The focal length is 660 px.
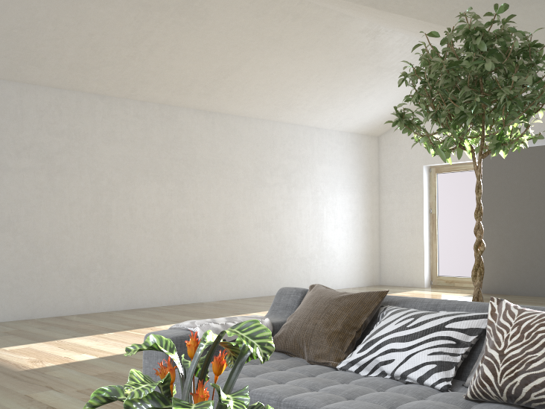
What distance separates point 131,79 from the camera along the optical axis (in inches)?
330

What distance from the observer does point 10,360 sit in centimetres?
518

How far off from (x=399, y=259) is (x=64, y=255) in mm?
6198

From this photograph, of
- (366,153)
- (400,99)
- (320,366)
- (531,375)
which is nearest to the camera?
(531,375)

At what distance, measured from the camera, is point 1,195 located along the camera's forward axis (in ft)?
25.0

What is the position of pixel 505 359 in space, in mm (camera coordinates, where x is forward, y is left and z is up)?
(2084, -745, -496)

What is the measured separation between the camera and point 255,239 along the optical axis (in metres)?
10.2

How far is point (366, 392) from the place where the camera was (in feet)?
7.62

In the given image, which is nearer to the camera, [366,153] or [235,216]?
[235,216]

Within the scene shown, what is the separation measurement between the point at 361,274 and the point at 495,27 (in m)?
6.35

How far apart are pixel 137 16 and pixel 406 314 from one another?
5.59 metres

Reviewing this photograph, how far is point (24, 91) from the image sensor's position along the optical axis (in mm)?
7868

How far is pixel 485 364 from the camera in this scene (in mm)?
2141

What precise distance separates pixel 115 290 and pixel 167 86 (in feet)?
9.00

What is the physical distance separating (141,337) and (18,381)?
73.5 inches

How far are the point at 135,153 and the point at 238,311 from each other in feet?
8.20

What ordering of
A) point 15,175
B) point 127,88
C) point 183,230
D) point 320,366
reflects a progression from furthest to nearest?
point 183,230 → point 127,88 → point 15,175 → point 320,366

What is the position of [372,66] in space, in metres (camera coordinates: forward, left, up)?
(9.72, -1.47, 2.02)

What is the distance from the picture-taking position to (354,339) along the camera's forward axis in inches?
111

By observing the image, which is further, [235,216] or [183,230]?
[235,216]

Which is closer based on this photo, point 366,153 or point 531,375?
point 531,375

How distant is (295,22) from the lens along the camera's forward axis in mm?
8145

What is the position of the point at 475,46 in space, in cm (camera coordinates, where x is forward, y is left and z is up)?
(278, -85, 66)
